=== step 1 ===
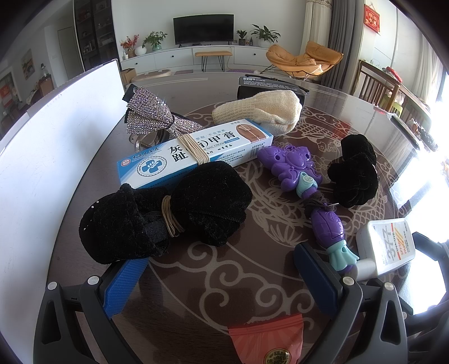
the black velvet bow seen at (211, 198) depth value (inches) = 4
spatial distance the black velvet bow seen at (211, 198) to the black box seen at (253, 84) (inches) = 8
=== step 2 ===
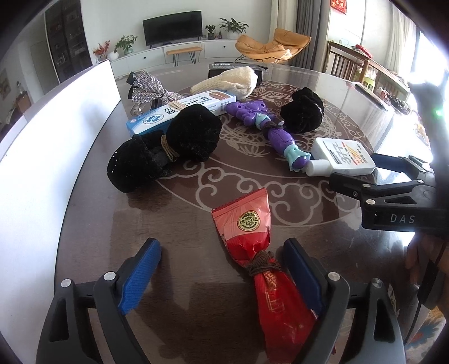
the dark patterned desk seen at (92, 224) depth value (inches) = 5
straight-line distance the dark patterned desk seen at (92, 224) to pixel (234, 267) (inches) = 5
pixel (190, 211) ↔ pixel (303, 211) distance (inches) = 4
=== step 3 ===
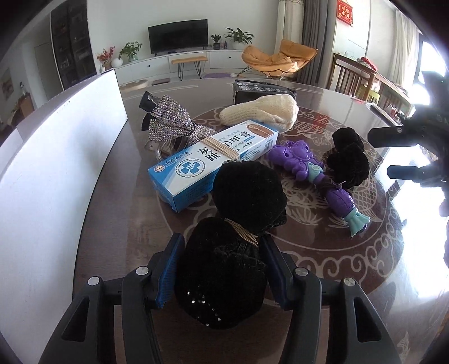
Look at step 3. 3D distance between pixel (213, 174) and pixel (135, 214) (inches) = 3
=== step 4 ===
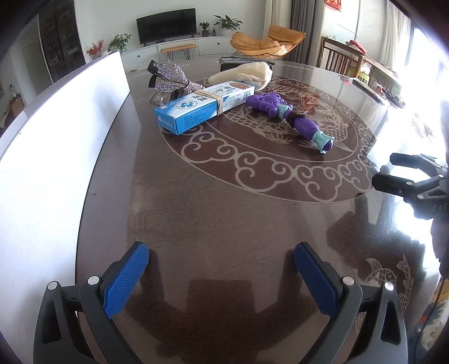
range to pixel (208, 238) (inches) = 4
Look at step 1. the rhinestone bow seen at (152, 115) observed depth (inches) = 4
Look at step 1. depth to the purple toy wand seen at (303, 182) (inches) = 5
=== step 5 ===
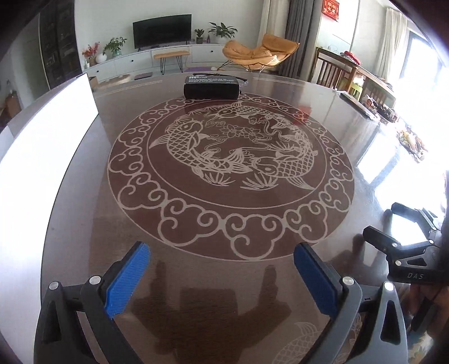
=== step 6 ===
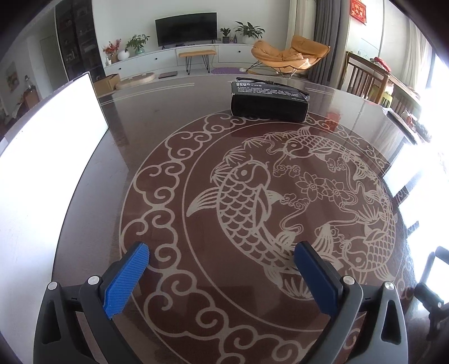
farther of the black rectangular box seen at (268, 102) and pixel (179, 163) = black rectangular box seen at (268, 102)
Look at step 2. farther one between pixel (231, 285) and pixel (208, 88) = pixel (208, 88)
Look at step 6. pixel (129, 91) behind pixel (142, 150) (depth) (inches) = 5
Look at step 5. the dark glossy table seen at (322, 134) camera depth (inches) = 10
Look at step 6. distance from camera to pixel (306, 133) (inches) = 7
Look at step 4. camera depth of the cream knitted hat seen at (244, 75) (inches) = 8
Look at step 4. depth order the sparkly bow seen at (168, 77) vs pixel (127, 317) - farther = sparkly bow seen at (168, 77)
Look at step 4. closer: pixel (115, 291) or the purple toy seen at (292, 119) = pixel (115, 291)
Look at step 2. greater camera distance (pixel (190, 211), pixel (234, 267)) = pixel (190, 211)
